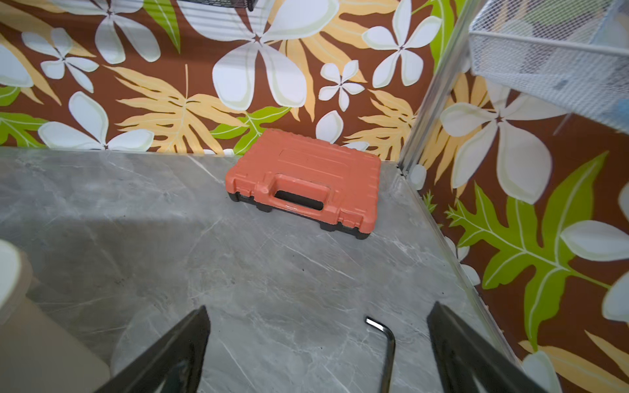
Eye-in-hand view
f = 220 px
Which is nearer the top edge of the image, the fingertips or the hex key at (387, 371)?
The fingertips are closer to the top edge than the hex key at (387, 371).

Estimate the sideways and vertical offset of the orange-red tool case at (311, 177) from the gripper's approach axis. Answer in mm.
It's 6 mm left and 62 mm down.

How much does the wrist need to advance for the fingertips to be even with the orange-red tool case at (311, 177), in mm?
The orange-red tool case at (311, 177): 305 mm.

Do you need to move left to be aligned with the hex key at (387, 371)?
No.

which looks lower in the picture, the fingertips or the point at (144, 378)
In the picture, the point at (144, 378) appears lower than the fingertips.

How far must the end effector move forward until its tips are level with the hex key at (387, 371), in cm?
It's 8.3 cm.

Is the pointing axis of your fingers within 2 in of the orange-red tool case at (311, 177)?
No.

